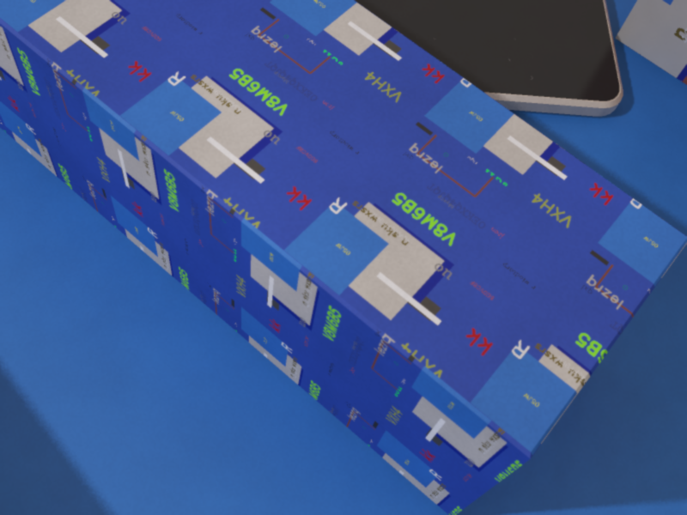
What depth would a depth sensor at the camera report for point <294, 102>? [centimeters]
20.4 cm
Tell me the distance between the camera and point <256, 252>. [centimeters]
19.4 cm
How far is point <489, 188> from me, looking through this camera? [centimeters]
19.8 cm
Work out how far point <489, 188> is from point <546, 392>. [centimeters]
5.2 cm
